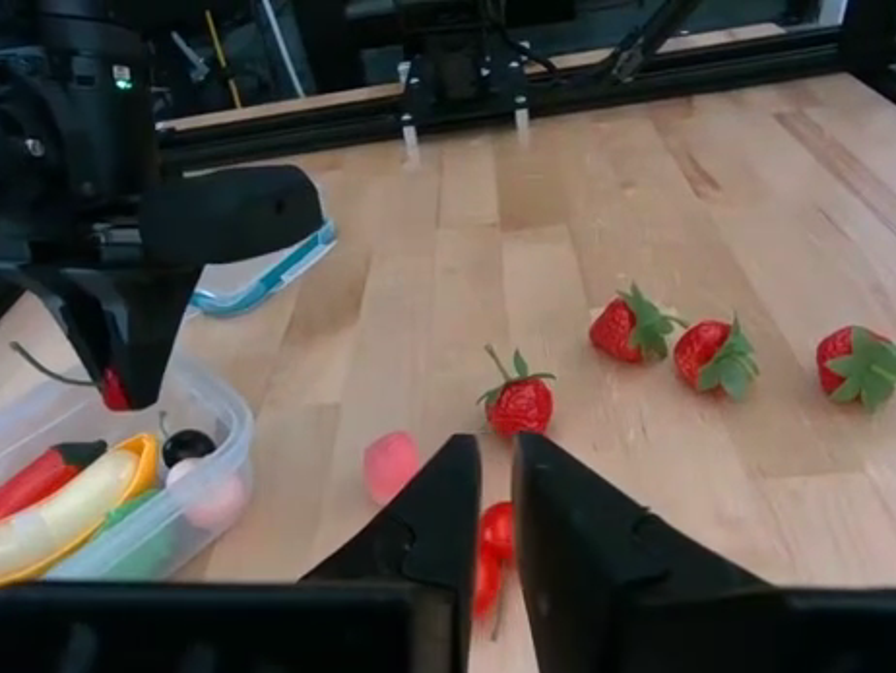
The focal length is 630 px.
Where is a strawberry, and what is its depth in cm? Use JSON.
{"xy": [864, 361], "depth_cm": 26.8}
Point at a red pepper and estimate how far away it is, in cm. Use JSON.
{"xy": [43, 476], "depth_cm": 29.1}
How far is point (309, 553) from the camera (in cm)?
27.1
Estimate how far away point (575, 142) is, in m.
0.54
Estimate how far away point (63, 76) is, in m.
0.22
